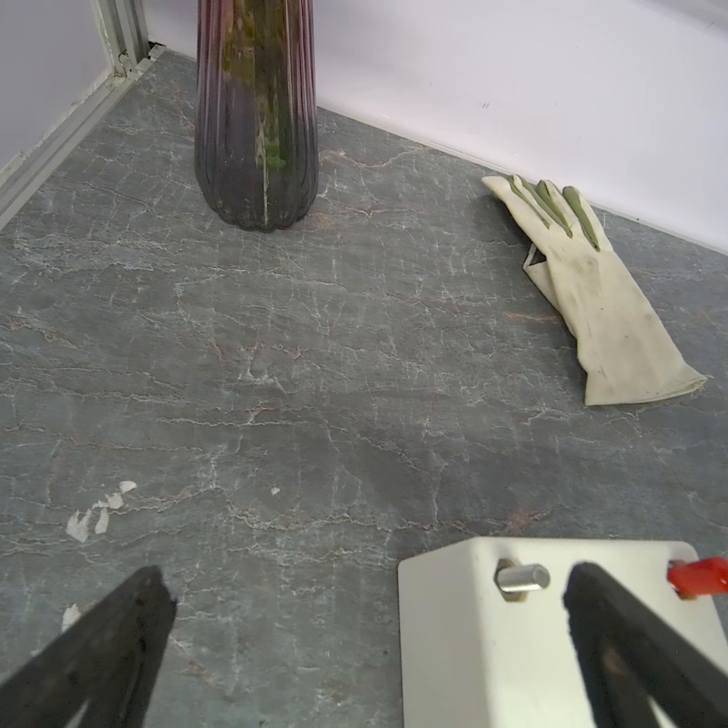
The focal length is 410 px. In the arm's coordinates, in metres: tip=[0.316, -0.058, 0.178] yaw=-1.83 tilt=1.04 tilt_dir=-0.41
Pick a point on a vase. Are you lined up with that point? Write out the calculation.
Vase: at (255, 36)
Spot straight below the gripper: (290, 612)
Error right in the picture ≈ -0.059 m
Error up in the picture ≈ 0.283 m
Picture right, in the arm's axes = (cos(yaw), sin(yaw)) = (cos(-1.83), sin(-1.83)) = (-0.256, -0.967)
Picture up, in the arm's axes = (-sin(yaw), cos(yaw)) = (0.967, -0.256)
Move = error right × picture right + error up × picture up = -0.059 × (-0.256, -0.967) + 0.283 × (0.967, -0.256) = (0.289, -0.015) m
Target = tip + move = (0.316, -0.058) + (0.289, -0.015) = (0.605, -0.073) m
Length of the move = √(0.289² + (-0.015)²) = 0.289 m
Lined up (within 0.02 m)? 0.289 ≥ 0.02, so no
